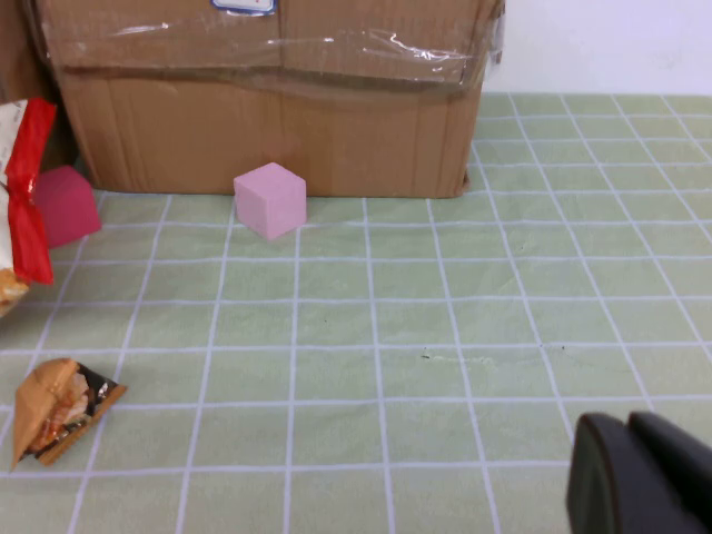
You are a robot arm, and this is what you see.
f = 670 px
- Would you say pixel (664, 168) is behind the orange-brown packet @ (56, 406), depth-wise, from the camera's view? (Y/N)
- Y
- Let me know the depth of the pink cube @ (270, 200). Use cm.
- 40.6 cm
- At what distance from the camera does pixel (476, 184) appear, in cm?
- 47.8 cm
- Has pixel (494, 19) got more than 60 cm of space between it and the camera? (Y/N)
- N
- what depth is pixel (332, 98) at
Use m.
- 0.404 m
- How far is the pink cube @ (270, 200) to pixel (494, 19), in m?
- 0.163 m
